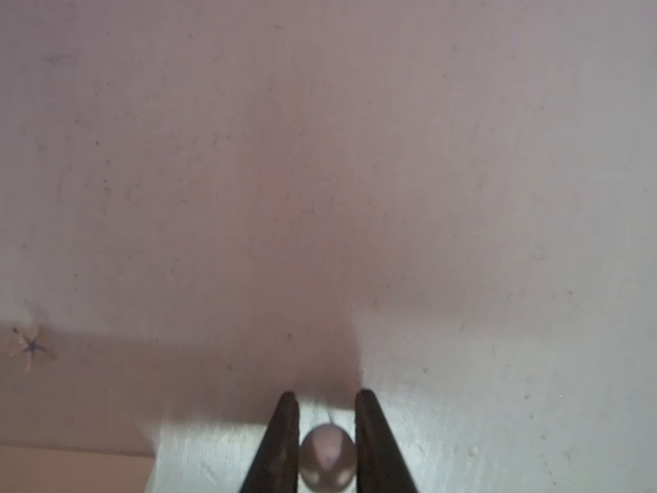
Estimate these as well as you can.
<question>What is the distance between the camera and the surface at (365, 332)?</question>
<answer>102 mm</answer>
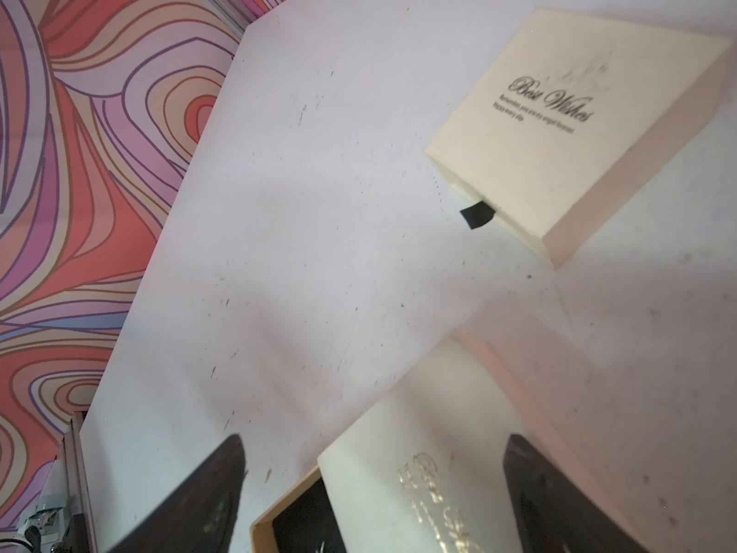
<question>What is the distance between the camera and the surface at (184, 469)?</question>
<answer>285 mm</answer>
